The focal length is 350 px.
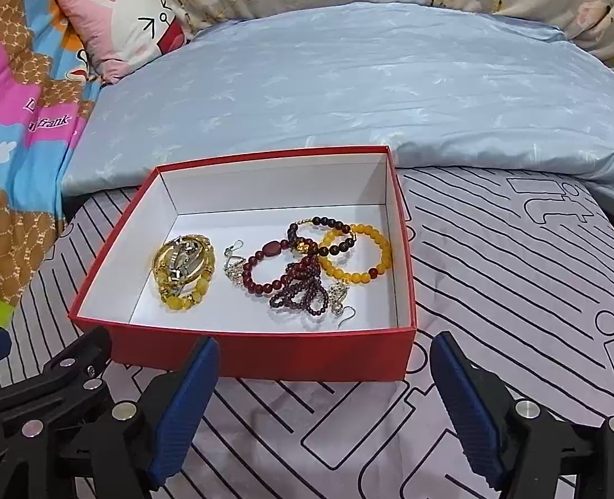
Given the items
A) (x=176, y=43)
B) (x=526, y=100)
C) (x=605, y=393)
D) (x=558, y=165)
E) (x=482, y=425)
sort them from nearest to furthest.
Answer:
1. (x=482, y=425)
2. (x=605, y=393)
3. (x=558, y=165)
4. (x=526, y=100)
5. (x=176, y=43)

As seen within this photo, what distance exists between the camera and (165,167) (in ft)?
1.071

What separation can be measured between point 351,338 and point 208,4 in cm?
113.8

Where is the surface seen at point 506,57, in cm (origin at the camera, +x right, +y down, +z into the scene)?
(43.3, -42.6, 59.1)

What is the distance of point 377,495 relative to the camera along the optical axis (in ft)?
0.540

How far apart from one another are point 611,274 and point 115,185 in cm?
57.6

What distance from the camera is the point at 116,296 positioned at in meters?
0.258

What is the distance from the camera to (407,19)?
0.782m

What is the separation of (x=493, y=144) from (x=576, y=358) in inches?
9.78

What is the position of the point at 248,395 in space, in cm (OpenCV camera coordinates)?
(-4.0, 9.9, 22.0)

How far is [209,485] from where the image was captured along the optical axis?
0.178 metres

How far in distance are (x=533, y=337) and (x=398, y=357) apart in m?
0.118

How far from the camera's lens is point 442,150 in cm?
34.5

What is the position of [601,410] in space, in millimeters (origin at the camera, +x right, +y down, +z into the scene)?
(206, 114, 159)

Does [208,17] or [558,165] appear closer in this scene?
[558,165]

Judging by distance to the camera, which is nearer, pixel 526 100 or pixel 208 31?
pixel 526 100

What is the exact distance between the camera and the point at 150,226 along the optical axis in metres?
0.316

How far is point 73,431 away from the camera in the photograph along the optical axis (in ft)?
0.238

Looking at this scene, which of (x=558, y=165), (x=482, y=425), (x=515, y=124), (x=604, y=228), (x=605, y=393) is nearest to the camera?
(x=482, y=425)

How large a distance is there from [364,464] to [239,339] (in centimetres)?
10.7

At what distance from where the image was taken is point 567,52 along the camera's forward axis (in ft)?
2.209

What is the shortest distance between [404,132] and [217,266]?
9.51 inches

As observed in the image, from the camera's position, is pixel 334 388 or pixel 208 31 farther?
pixel 208 31
